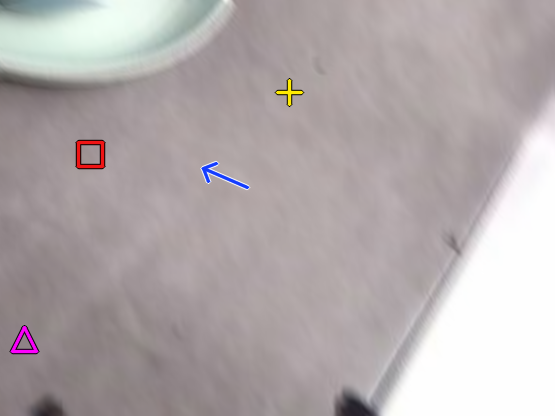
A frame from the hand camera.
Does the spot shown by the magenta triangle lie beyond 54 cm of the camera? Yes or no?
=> no
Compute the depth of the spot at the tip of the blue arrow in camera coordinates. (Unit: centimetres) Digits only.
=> 37.6
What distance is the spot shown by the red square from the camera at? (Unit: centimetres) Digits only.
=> 35.2
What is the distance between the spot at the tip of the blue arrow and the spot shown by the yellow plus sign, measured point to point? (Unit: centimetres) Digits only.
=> 6.8
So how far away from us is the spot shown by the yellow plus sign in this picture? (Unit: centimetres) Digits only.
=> 41.9
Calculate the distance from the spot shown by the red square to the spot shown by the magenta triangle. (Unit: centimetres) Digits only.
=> 8.3
